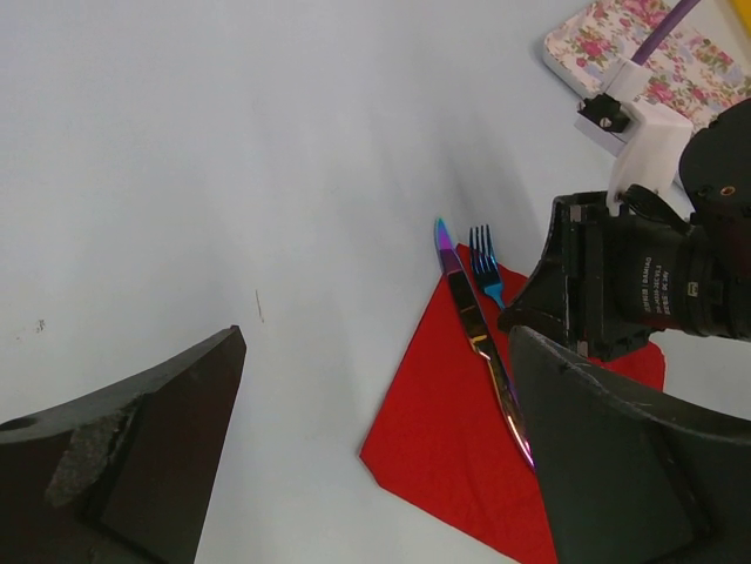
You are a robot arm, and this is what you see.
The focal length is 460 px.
From the camera's view, to which side is the knife at <471, 314> displaced from the gripper, right or left?
right
Should a stitched panorama frame go on the left or right edge to reveal more space on the knife at <471, 314>'s side of the gripper?
right
